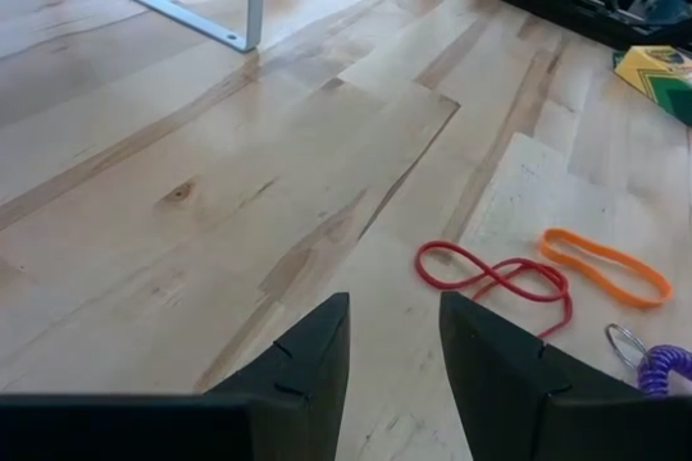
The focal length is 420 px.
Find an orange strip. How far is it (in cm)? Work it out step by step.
Pixel: (554, 234)
Endpoints: (541, 236), (668, 300)
Size in pixels = √((668 - 541)² + (300 - 236)²) = 142 px
Physical size ≈ 7.4 cm
Distance = focal length · physical size / size in pixels = 420 · 7.4 / 142 = 21.9 cm
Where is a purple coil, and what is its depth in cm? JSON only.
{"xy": [668, 359], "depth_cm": 18.4}
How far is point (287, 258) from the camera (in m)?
0.19
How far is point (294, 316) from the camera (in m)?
0.17
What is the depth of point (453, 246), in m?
0.21
